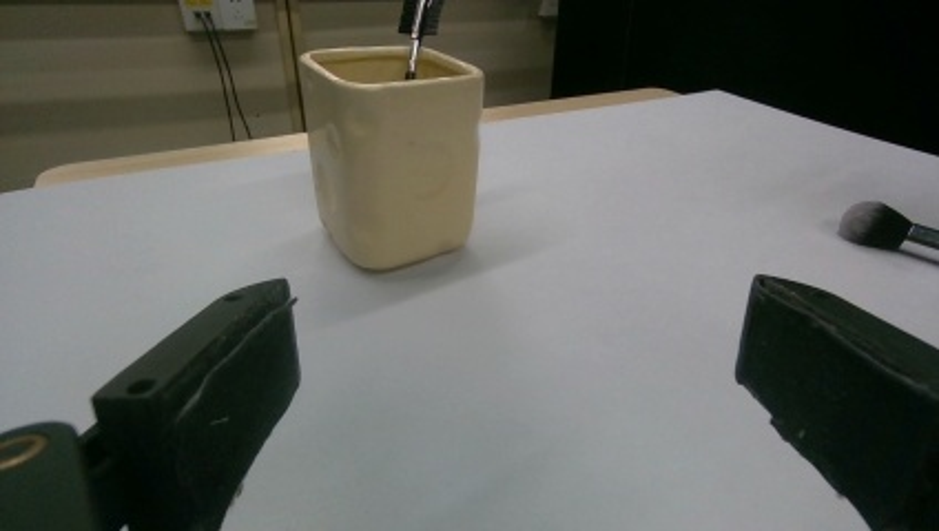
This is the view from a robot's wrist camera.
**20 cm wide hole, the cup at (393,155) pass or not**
Yes.

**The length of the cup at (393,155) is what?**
About 13.5 cm.

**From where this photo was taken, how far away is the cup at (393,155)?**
About 24.0 cm.

